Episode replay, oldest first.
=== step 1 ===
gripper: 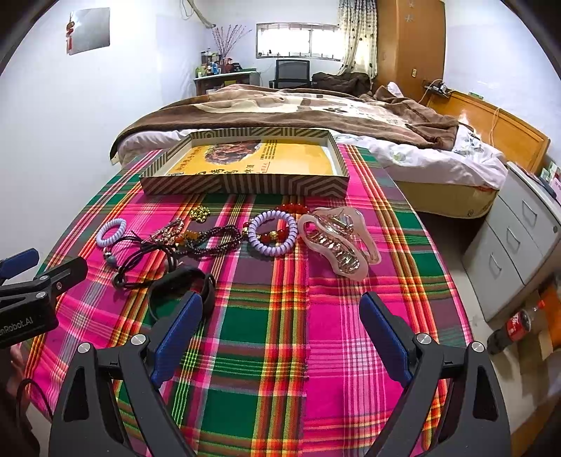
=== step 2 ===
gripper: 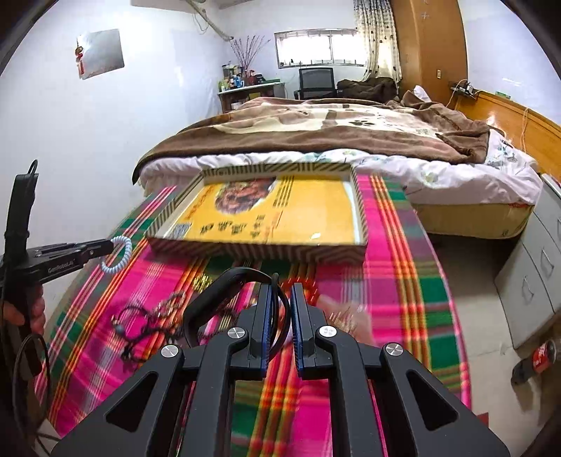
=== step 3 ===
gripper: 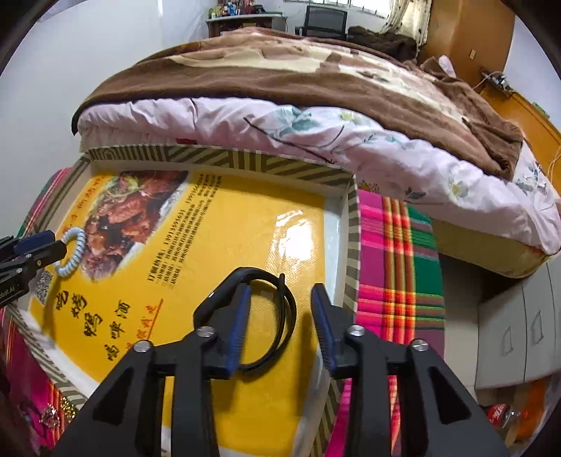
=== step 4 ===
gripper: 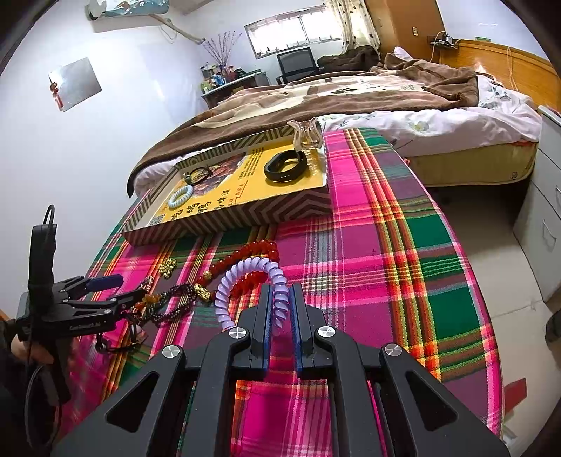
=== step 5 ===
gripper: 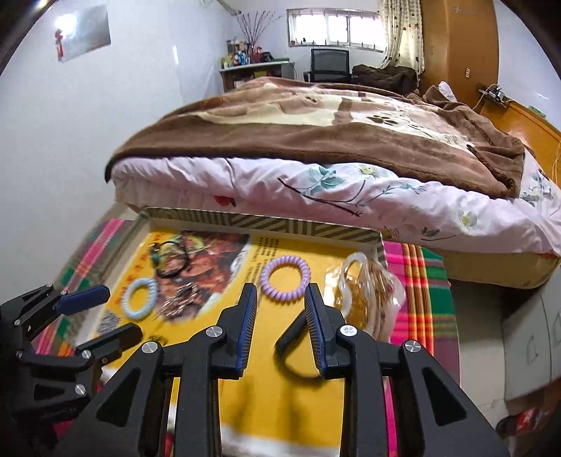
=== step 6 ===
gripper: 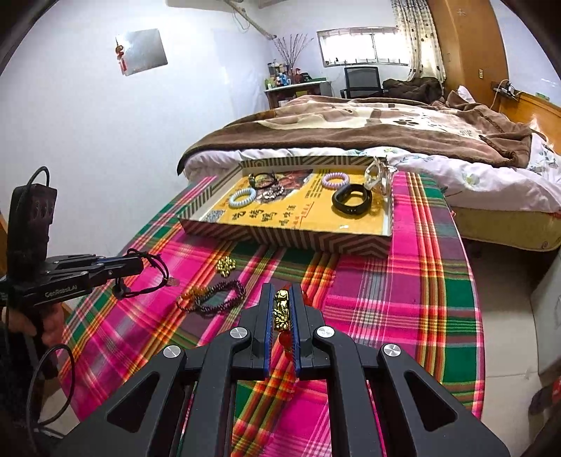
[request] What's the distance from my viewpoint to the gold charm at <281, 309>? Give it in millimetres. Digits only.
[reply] 112
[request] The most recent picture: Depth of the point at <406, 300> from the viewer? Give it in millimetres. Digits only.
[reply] 180
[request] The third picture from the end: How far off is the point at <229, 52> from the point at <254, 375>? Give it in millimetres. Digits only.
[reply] 3194
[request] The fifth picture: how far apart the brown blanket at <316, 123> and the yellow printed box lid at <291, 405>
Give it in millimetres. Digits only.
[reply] 768
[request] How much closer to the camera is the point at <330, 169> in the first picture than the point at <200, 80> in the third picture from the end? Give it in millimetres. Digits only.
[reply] 1728
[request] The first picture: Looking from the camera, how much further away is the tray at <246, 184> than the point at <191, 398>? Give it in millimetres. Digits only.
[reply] 173
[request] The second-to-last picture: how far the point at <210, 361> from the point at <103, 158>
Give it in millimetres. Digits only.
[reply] 1543
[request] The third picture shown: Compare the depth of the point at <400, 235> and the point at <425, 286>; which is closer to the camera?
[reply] point at <425, 286>
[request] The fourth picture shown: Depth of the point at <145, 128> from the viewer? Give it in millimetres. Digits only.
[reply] 1436
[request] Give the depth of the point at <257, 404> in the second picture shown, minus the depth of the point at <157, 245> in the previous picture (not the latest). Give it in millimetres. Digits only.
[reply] -127
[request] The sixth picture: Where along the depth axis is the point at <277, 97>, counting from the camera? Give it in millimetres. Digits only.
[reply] 2397
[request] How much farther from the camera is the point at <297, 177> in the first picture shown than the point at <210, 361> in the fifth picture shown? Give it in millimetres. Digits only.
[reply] 208
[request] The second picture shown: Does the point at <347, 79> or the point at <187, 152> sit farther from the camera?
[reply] point at <347, 79>
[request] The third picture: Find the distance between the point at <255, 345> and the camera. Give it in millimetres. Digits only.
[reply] 124
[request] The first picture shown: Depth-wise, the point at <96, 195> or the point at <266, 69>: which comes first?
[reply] point at <96, 195>
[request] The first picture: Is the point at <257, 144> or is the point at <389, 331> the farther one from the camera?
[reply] point at <257, 144>
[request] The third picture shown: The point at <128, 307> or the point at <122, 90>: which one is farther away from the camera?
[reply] point at <122, 90>
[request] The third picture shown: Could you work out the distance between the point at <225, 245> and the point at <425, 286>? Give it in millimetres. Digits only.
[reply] 167
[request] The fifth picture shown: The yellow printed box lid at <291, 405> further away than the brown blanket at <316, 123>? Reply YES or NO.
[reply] NO
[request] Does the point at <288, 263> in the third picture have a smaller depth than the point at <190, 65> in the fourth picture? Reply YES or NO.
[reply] YES
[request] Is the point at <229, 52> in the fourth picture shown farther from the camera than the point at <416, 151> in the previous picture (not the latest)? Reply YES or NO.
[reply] YES
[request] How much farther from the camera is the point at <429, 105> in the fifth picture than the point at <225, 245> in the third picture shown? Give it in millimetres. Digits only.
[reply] 871
